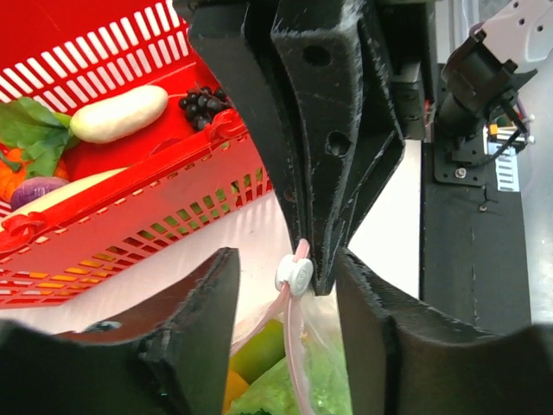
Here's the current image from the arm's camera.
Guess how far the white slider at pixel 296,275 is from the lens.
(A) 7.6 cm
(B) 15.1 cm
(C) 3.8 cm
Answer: (B) 15.1 cm
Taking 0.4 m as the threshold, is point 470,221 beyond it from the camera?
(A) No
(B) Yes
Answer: (B) Yes
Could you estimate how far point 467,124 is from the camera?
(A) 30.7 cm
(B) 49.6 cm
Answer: (B) 49.6 cm
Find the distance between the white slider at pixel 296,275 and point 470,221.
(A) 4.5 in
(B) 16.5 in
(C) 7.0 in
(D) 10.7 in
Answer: (B) 16.5 in
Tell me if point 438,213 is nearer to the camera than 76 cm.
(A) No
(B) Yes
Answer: (B) Yes
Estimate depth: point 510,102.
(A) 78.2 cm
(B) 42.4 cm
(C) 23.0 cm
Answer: (B) 42.4 cm
